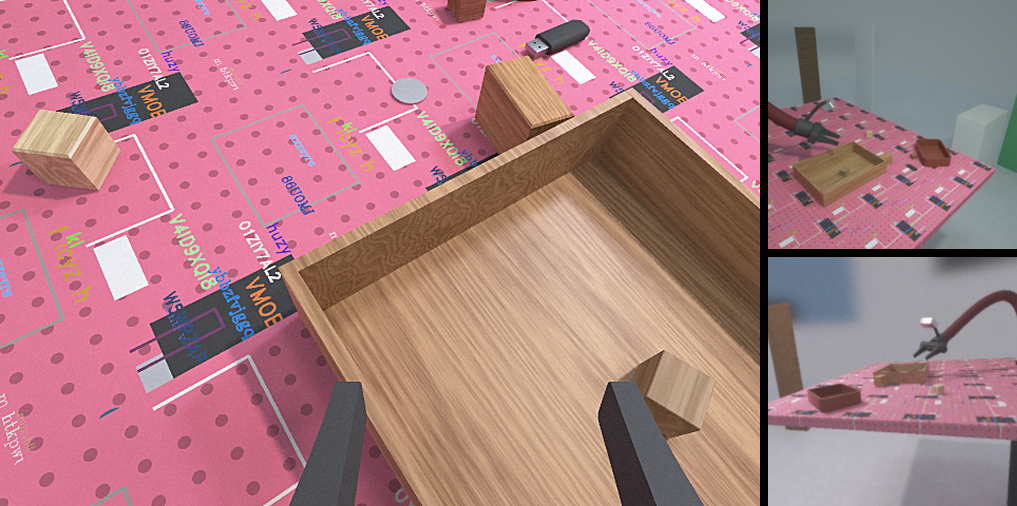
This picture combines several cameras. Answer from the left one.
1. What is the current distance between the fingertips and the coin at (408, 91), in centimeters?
About 23.4 cm from the coin at (408, 91).
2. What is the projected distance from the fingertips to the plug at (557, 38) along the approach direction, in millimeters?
Approximately 285 mm.
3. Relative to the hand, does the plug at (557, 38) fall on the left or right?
Should be right.
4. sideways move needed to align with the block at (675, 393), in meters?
Approximately 0.088 m right.
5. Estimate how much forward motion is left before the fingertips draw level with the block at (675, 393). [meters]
Around 0.047 m to go.
